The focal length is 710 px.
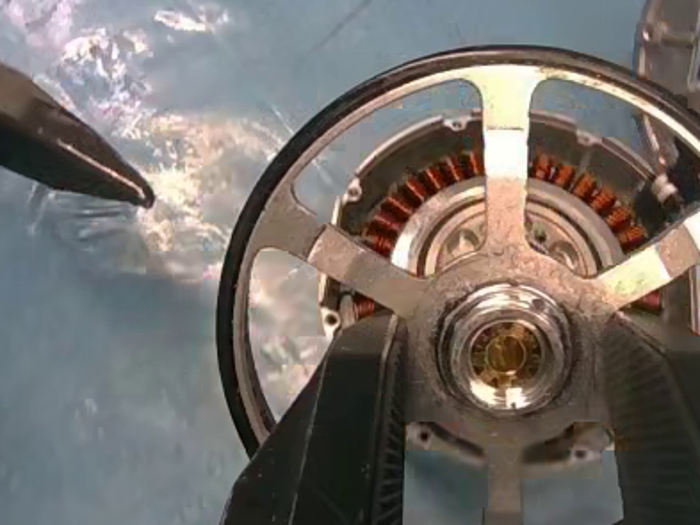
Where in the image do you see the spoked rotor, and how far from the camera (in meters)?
(504, 324), 0.094 meters

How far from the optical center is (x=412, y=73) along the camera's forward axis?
9.8 cm

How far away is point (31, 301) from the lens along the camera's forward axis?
236 mm

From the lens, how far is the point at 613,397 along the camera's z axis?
0.08 meters

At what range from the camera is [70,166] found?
7.40 inches

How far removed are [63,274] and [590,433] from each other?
191mm

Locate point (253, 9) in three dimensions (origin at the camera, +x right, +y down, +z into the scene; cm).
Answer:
(-3.7, -9.8, 27.4)

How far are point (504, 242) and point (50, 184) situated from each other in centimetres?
14.6

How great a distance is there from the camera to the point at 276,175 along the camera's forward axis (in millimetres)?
103

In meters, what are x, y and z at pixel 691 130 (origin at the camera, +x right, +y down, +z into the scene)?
(0.045, -0.018, 0.089)

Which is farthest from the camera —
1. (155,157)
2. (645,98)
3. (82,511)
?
(155,157)

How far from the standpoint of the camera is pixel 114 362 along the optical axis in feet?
0.74

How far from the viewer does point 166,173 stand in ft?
0.82

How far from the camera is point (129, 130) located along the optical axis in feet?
0.84

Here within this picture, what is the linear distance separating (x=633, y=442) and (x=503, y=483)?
2.3 cm

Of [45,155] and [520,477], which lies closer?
[520,477]

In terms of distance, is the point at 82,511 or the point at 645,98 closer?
the point at 645,98

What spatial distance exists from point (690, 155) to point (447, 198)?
0.129 ft
